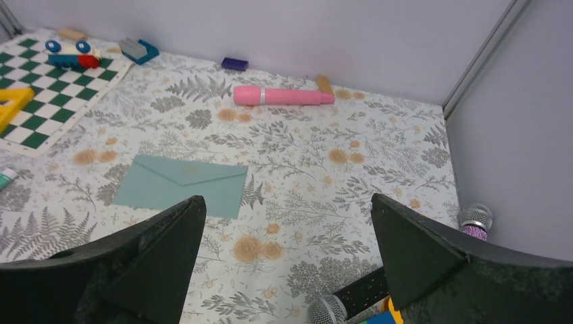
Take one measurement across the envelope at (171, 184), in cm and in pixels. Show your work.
Actual span ~ 21.8 cm
Opposite edges: (124, 178), (242, 193)
Span in the image = sqrt((242 - 124)**2 + (193 - 178)**2) = 119 px
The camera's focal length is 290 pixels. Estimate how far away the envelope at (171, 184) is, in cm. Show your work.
Depth = focal length * actual span / span in the image = 290 * 21.8 / 119 = 53.1 cm
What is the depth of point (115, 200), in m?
0.509
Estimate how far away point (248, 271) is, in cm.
45.6
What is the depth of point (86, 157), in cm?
55.7
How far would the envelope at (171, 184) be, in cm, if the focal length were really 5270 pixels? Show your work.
Depth = focal length * actual span / span in the image = 5270 * 21.8 / 119 = 965.4 cm
